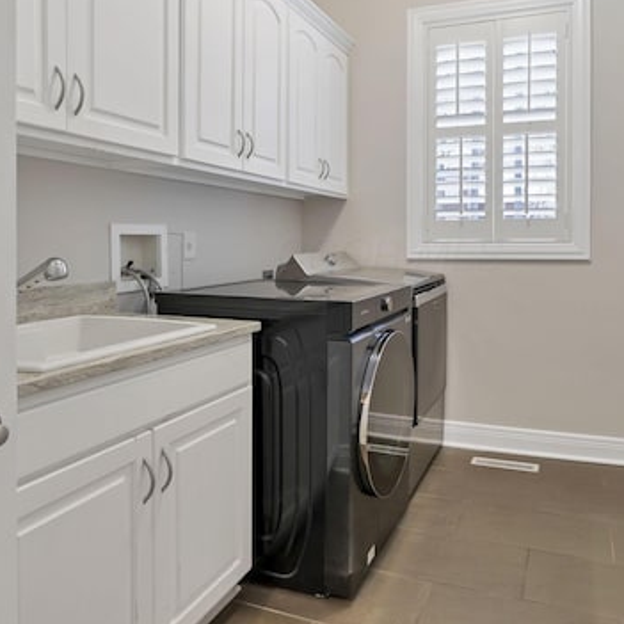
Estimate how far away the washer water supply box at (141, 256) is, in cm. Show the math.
Endpoints: (132, 224), (132, 290)
Real span ≈ 24.2 cm
Span in the image = 290 - 224 = 66 px
Focal length ≈ 540 px
Distance from the camera = focal length × real span / span in the image = 540 × 24.2 / 66 = 198.0 cm
